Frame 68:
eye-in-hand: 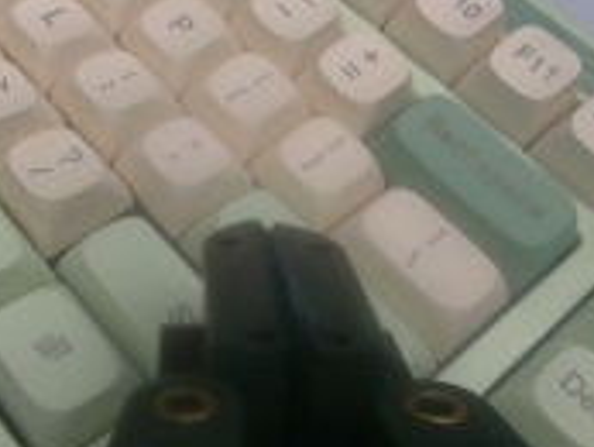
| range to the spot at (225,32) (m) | 0.14 |
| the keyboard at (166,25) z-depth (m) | 0.14 |
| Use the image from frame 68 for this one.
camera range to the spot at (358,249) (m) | 0.12 |
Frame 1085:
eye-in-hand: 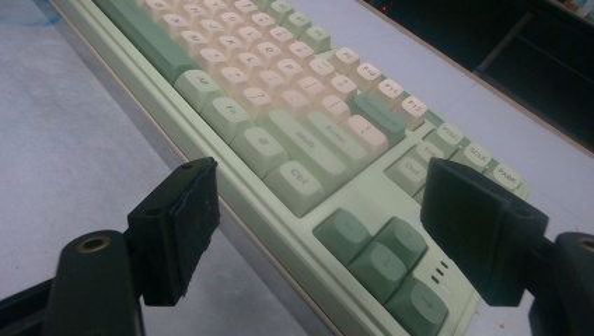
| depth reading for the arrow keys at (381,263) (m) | 0.11 |
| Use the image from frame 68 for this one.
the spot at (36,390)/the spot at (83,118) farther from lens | spot at (83,118) |
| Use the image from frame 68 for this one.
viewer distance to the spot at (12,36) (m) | 0.13 |
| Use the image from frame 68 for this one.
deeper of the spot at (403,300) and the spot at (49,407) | spot at (403,300) |
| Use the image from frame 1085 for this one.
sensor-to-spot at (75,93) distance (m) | 0.16 |
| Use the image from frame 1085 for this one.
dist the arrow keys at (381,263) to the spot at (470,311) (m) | 0.04 |
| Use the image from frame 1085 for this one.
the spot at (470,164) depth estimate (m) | 0.17 |
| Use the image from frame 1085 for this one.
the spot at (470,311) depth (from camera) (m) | 0.12 |
